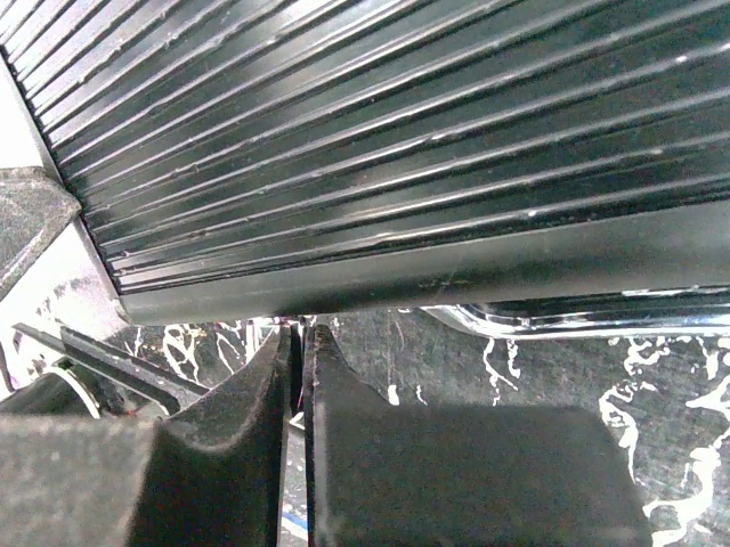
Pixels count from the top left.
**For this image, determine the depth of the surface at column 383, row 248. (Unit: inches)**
It's roughly 3.7 in from the lens.

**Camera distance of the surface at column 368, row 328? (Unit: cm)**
That's 18.9 cm.

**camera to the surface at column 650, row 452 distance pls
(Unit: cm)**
It's roughly 15.4 cm from the lens.

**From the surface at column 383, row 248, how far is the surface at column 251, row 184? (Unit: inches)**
About 1.3 in, straight-line.

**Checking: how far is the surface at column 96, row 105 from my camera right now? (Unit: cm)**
Roughly 11.7 cm from the viewpoint.

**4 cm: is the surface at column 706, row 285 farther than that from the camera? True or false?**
true

